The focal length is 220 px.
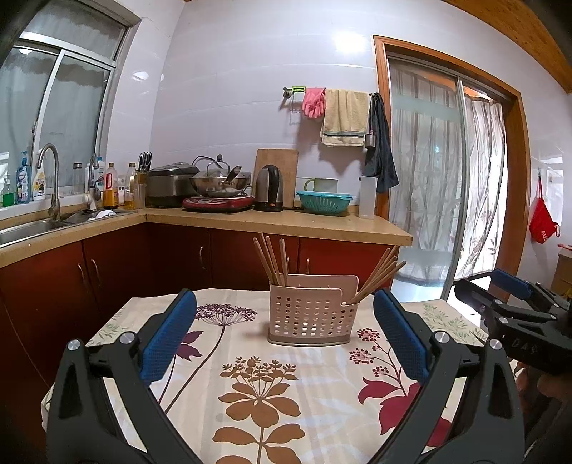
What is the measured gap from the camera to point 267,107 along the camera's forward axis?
124.7cm

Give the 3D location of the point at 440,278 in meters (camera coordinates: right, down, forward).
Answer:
(1.233, 0.379, 1.409)

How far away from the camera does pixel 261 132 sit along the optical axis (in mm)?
1285

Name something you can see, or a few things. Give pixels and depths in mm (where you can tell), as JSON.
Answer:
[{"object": "sliding glass door", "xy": [447, 171]}, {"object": "beige perforated utensil holder", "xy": [310, 314], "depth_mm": 412}, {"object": "counter", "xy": [286, 221], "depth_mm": 844}, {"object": "sink", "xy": [21, 228]}, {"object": "flowered tablecloth", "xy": [257, 386], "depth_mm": 312}, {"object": "kettle", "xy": [269, 187], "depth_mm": 1056}]

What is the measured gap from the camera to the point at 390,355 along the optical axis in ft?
1.250

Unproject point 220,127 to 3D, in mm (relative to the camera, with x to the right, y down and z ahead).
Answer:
(-438, -695, 1321)

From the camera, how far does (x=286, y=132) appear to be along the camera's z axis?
1.263 meters

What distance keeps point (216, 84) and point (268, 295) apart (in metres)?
1.451

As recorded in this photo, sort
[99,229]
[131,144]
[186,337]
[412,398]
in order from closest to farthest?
[412,398] < [186,337] < [99,229] < [131,144]

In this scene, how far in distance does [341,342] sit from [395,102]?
1.643 meters

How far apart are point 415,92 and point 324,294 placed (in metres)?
1.740

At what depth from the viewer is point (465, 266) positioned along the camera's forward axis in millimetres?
1454

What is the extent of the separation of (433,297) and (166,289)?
1.878 metres

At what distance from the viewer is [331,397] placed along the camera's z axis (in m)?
0.288

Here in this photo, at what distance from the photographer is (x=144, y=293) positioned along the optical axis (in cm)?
88.5

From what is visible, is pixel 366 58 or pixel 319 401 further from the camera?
pixel 366 58

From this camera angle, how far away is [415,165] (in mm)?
1355

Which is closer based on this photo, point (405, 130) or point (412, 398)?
point (412, 398)
